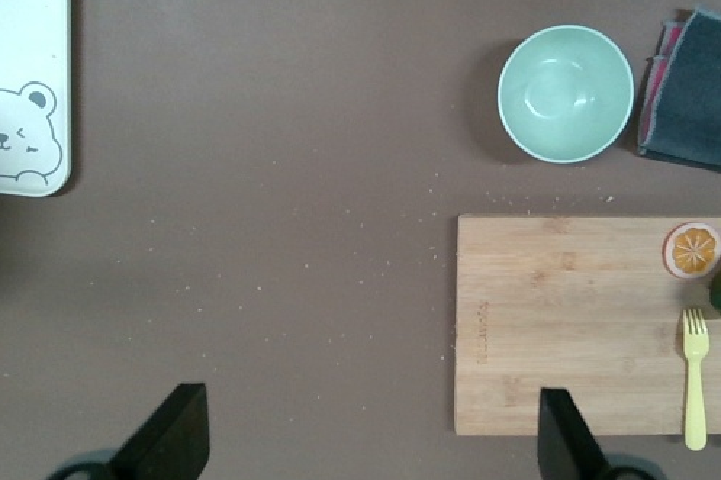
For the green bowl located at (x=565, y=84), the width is 4.6 inches.
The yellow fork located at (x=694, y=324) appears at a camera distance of 22.1 inches.
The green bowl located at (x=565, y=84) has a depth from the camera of 20.6 inches.
